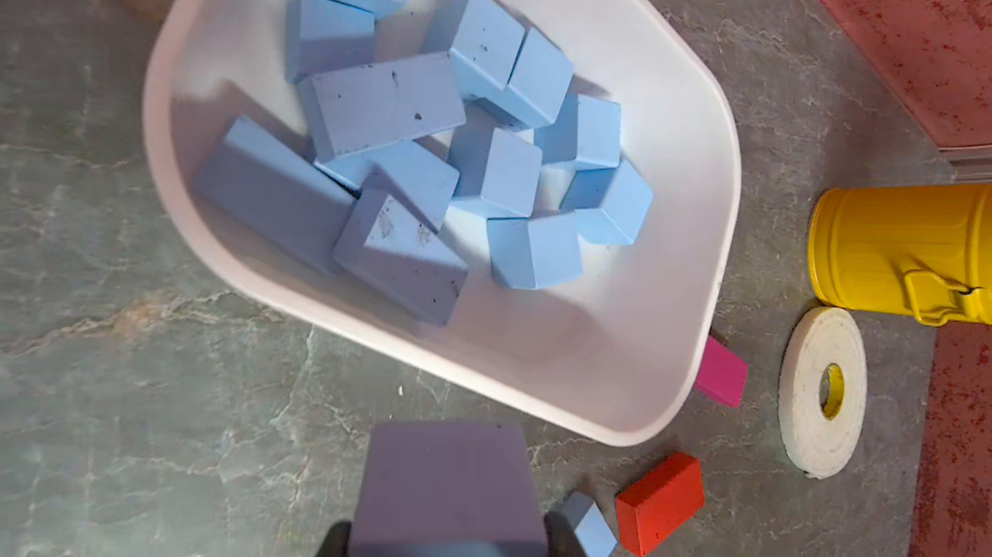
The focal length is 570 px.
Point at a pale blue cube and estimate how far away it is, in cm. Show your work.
Position in the image: (611, 196)
Edges: (570, 185), (645, 217)
Size in the image = √((645 - 570)² + (217 - 185)²) = 82 px
True size ≈ 4.0 cm
Depth = focal length × true size / size in the image = 570 × 4.0 / 82 = 27.8 cm
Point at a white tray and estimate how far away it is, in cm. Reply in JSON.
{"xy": [583, 353], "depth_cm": 28.9}
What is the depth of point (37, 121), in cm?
17.8
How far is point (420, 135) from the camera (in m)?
0.22
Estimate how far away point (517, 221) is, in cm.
25.2
